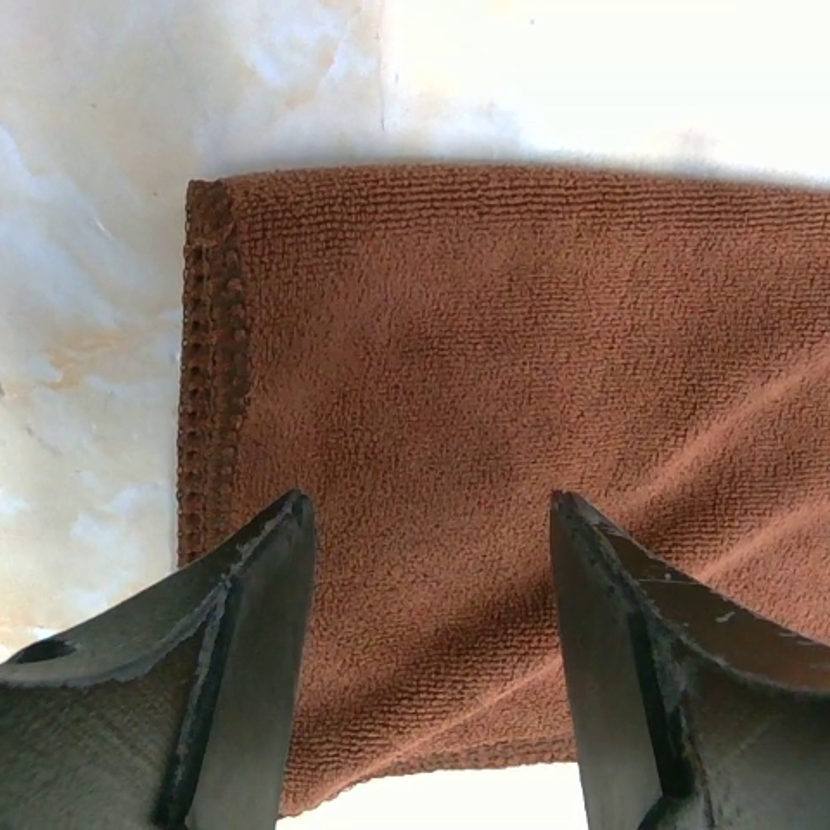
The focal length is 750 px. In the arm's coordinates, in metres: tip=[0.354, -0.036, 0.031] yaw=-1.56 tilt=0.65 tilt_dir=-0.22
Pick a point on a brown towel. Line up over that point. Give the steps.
Brown towel: at (823, 376)
Where the gripper would land: (422, 494)
Error right in the image: about 0.095 m
Error up in the image: about 0.023 m
Image right, in the arm's axes = (cos(yaw), sin(yaw)) = (cos(-1.56), sin(-1.56)) = (0.011, -1.000)
Image up, in the arm's axes = (-sin(yaw), cos(yaw)) = (1.000, 0.011)
Move = error right * image right + error up * image up = 0.095 * (0.011, -1.000) + 0.023 * (1.000, 0.011) = (0.024, -0.095) m
Goal = tip + move = (0.354, -0.036) + (0.024, -0.095) = (0.378, -0.131) m
Distance to move = sqrt(0.024^2 + (-0.095)^2) = 0.098 m
Lined up before moving (within 0.02 m)? 0.098 >= 0.02, so no
